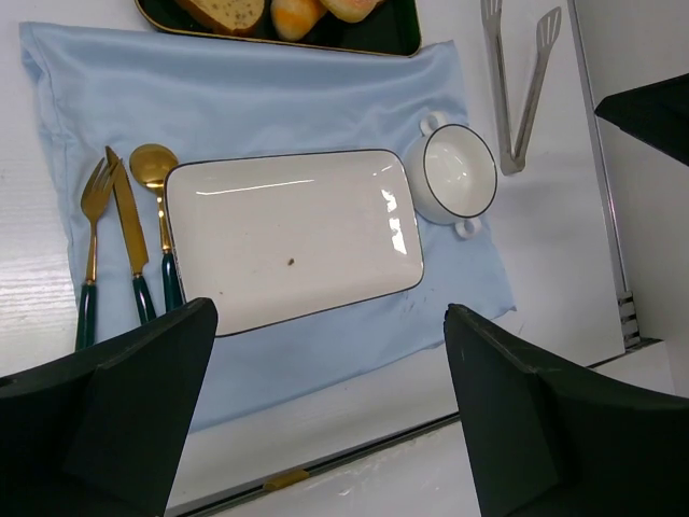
1. what's the forward distance to the plate @ [283, 237] from the fingertips along the gripper's pointing direction
Give it in cm. Round it. Format: JSON
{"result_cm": 20}
2. How far left/right must the TCP travel to sit in line with the plate @ [283, 237]? Give it in cm. Round it. Format: JSON Count right as positive.
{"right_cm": -5}
